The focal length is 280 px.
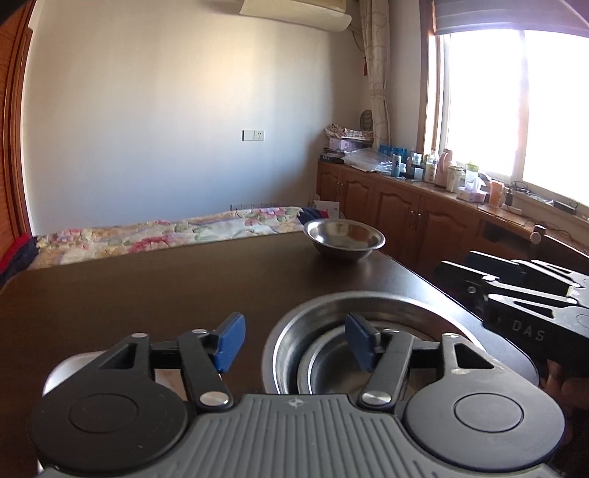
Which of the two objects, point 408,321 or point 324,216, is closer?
point 408,321

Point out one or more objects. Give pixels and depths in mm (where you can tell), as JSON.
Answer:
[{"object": "nested steel bowls", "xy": [328, 360]}, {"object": "lone steel bowl", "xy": [344, 239], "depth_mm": 476}, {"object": "floral bedspread", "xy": [166, 232], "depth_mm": 1177}, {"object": "dark wooden table", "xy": [147, 294], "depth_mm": 310}]

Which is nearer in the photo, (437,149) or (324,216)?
(324,216)

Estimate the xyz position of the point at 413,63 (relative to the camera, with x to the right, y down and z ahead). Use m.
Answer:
(0.853, -1.420, 1.517)

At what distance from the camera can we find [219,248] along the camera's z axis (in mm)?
445

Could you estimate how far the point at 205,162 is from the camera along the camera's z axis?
6.222ft

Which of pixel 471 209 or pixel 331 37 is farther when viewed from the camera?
pixel 331 37

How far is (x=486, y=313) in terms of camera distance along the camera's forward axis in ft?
0.419

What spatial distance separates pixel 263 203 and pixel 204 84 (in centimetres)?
108.5

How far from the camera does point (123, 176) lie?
1657 millimetres

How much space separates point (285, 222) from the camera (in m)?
1.362

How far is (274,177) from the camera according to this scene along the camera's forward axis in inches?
85.51

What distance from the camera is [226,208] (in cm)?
211.3

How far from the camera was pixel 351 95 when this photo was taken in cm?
210.4

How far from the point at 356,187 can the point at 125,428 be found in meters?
1.938

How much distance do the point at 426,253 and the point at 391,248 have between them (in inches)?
11.21

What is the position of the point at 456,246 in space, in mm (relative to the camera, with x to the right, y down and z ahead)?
(775, -48, 1185)

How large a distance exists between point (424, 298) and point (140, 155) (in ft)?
6.604
